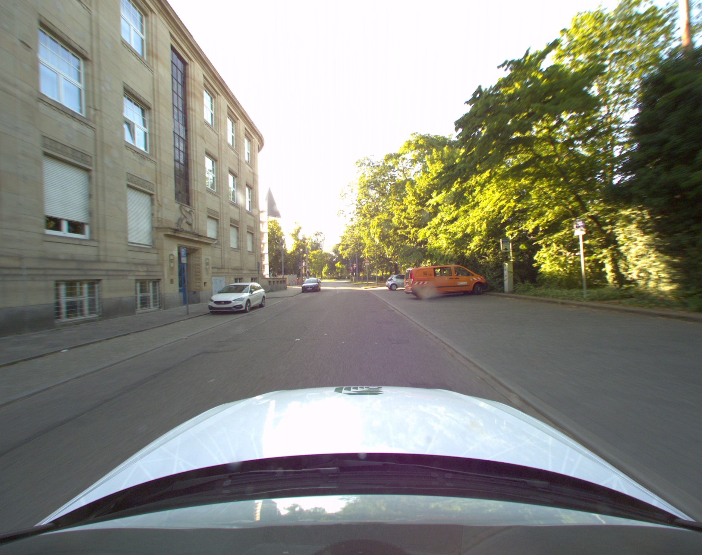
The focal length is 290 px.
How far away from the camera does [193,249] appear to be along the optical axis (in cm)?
1749

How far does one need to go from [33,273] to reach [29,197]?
7.59ft

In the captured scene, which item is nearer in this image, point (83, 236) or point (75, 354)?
point (75, 354)

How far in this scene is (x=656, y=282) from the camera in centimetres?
853

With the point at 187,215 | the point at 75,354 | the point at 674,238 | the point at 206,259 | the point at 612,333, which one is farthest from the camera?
the point at 206,259

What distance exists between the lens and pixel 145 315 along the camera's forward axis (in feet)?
43.1

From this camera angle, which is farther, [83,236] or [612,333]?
[83,236]

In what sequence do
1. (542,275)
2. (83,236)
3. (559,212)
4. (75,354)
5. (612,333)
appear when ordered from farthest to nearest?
(542,275) > (559,212) > (83,236) > (75,354) > (612,333)

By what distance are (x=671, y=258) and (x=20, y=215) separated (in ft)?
62.8

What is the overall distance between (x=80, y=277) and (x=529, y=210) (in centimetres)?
1864

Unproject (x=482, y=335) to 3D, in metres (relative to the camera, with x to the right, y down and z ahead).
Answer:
(3.14, 1.36, 6.97)

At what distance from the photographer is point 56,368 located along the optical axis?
5.77 meters

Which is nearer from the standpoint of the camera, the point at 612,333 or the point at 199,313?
the point at 612,333

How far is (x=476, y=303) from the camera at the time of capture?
43.4ft

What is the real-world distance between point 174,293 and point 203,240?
397cm

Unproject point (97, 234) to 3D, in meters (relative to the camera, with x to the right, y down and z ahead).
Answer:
(-9.84, -1.65, 11.44)

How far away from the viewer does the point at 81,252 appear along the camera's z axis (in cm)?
1079

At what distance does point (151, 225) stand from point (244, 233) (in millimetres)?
10960

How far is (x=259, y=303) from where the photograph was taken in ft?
53.0

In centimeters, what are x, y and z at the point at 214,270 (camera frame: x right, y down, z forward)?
(-926, -45, 1995)

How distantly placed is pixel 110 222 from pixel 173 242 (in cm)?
366

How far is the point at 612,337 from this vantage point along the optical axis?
232 inches

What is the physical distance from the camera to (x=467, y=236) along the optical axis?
20.2 meters
